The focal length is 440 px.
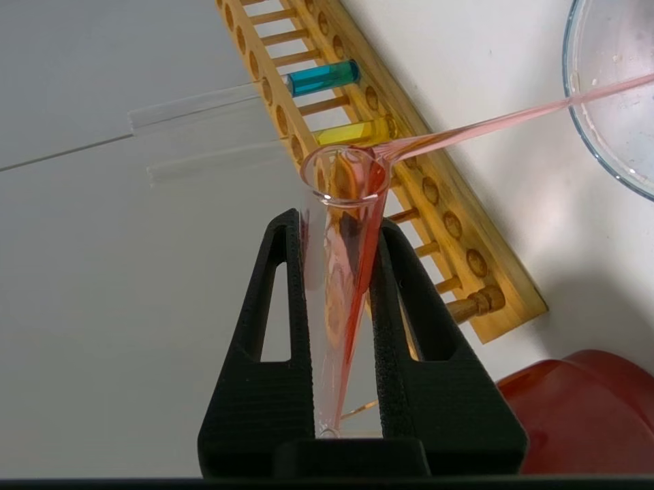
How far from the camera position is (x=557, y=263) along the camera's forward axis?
24.2 centimetres

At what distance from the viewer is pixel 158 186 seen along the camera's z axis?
1.673 feet

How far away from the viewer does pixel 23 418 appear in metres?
0.390

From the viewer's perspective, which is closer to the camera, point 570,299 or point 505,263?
point 570,299

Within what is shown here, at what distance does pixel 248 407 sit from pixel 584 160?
0.649 feet

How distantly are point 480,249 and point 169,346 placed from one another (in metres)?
0.314

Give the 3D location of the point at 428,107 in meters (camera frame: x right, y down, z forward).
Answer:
(0.067, -0.092, 0.298)

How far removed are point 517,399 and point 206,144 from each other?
45.5 centimetres

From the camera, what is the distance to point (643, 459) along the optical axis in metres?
0.188

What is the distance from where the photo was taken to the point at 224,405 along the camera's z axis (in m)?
0.074

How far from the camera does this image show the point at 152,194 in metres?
0.504

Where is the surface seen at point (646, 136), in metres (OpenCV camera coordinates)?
(0.119, -0.041, 0.171)

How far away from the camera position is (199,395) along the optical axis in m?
0.417

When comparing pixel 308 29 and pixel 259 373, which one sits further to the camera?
pixel 308 29

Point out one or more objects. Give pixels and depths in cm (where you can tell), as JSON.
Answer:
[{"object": "stream", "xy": [478, 126]}, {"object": "tube", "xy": [343, 198]}, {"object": "dish", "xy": [635, 103], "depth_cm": 17.1}]

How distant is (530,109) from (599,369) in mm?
129

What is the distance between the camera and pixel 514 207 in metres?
0.257

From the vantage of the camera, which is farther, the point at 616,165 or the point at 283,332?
the point at 283,332
